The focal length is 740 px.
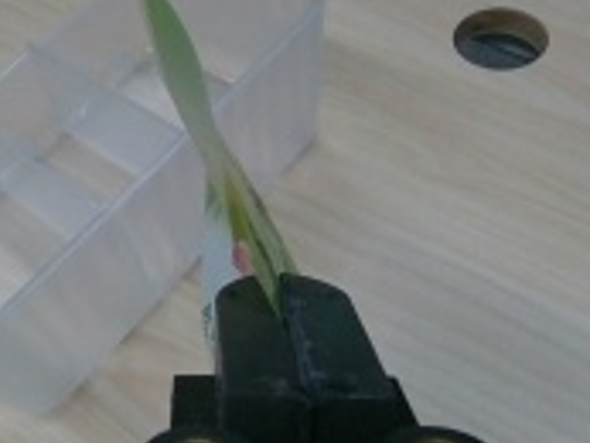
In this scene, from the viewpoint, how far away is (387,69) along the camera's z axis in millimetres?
420

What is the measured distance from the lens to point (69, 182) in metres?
0.392

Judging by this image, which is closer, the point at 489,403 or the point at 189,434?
the point at 189,434

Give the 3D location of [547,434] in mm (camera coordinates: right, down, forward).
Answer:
(99, 84, 298)

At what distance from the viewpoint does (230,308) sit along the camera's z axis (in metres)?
0.107

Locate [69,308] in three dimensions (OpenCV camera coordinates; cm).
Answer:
(-8.6, 3.3, 27.4)

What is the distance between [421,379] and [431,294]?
42mm

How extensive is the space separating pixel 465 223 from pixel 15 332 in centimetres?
21.1

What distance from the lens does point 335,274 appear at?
34.7 centimetres

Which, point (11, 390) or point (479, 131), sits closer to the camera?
point (11, 390)

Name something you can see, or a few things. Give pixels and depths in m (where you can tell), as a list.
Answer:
- bin (73,178): 0.393 m
- bag (206,138)

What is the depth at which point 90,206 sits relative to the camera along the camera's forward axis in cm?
38.0

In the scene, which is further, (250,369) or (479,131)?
(479,131)

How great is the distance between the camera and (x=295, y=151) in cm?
37.6

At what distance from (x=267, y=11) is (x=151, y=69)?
0.095 m

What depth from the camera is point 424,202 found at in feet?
1.205

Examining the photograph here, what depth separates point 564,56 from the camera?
415 mm

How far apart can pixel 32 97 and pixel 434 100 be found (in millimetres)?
211
